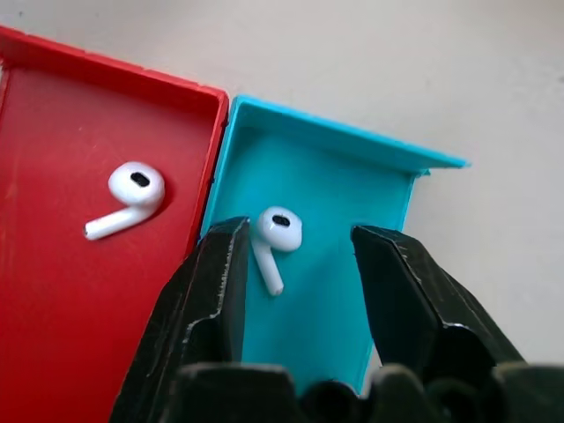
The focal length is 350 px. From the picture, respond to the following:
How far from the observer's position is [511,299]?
0.439 ft

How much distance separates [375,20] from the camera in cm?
12.4

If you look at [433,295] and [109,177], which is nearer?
[433,295]

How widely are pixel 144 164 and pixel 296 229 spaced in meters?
0.053

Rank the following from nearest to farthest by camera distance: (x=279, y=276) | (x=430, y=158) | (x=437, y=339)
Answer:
(x=437, y=339)
(x=430, y=158)
(x=279, y=276)

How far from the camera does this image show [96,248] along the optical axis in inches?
4.54

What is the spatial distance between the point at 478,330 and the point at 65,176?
12.2 centimetres

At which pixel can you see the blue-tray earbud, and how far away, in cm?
(275,235), 11.0 cm

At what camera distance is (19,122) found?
112 mm

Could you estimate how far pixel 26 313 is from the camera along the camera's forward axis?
0.115 meters

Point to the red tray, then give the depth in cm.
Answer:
(79, 290), 11.6 cm

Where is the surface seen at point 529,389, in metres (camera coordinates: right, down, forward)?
(0.038, 0.027, 0.052)

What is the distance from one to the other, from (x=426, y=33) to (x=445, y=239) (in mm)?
76

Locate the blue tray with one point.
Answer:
(330, 264)

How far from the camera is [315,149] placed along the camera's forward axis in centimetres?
12.0

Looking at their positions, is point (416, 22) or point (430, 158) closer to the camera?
point (430, 158)

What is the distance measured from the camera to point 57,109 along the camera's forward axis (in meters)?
0.113

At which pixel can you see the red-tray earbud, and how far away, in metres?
(130, 196), 0.106 metres

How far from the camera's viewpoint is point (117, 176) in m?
0.106

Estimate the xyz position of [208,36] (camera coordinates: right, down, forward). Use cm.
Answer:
(-2.3, -5.8, 11.6)
